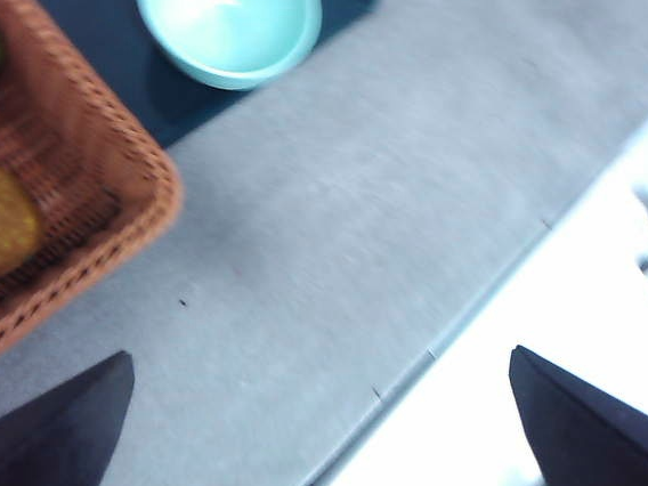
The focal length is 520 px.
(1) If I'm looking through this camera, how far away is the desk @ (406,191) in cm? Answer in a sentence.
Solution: It's about 43.4 centimeters away.
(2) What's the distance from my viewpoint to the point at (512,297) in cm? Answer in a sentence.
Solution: I'd say 43.9 centimeters.
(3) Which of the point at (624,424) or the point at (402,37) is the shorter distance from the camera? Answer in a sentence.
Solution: The nearer one is the point at (624,424).
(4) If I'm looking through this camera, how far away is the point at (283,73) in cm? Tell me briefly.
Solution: About 43.0 centimeters.
